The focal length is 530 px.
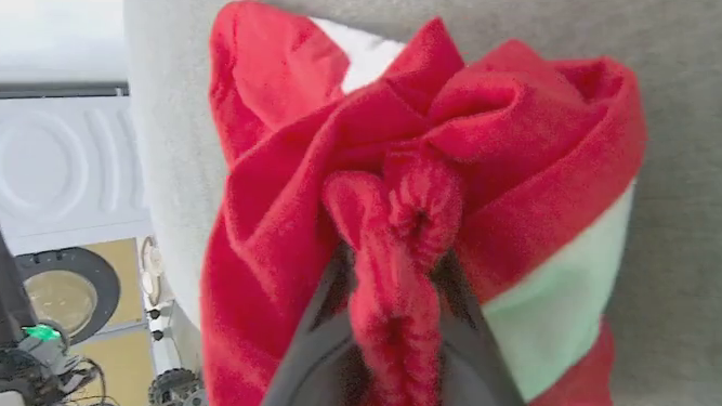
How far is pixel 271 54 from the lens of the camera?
0.735 ft

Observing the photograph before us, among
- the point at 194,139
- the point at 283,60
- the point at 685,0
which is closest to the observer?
the point at 685,0

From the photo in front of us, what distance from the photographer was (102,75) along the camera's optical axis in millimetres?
1620

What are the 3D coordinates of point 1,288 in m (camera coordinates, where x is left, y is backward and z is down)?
(0.223, -0.345, 0.053)

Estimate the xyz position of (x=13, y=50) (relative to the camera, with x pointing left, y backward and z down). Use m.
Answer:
(0.842, -1.320, -0.370)

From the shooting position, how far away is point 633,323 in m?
0.13

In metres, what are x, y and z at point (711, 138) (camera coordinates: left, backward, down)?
(-0.072, -0.104, -0.013)

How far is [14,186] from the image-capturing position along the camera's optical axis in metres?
1.49

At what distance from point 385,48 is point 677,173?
0.10m

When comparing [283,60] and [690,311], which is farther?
[283,60]

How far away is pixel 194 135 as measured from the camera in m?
0.41

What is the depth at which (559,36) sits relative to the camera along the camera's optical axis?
12.8cm

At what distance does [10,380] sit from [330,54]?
29.4 centimetres

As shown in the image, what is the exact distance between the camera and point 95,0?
1104 millimetres

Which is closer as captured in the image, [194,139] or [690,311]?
[690,311]

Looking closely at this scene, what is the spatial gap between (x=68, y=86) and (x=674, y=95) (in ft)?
6.12

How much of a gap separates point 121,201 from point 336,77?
5.315ft

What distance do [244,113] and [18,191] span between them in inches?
59.67

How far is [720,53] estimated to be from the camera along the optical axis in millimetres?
99

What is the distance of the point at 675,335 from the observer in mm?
120

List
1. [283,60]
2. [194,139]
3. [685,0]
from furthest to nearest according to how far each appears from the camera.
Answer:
[194,139] → [283,60] → [685,0]

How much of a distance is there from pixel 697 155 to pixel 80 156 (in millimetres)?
1784

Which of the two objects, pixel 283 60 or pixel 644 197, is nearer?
pixel 644 197
